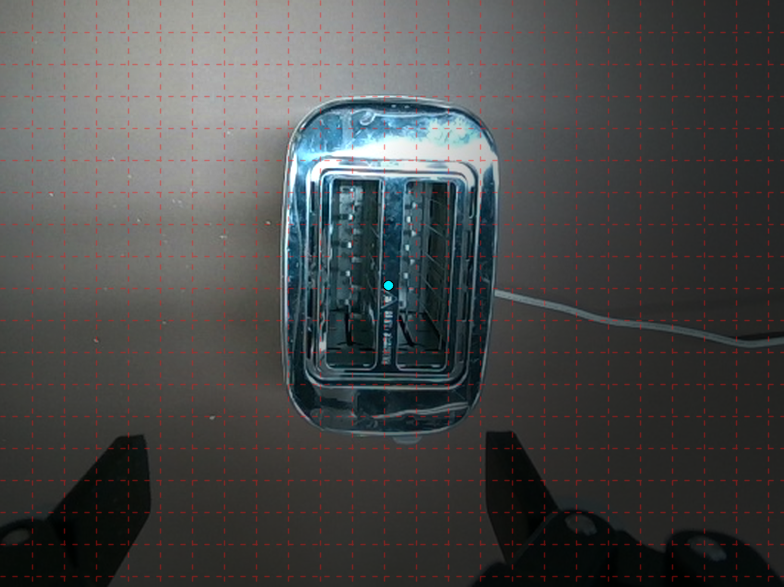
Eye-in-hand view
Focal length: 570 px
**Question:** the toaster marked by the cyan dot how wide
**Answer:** approximately 15.6cm

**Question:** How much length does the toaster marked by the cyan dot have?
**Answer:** approximately 24.8cm

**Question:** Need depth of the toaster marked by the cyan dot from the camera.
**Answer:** approximately 42.3cm

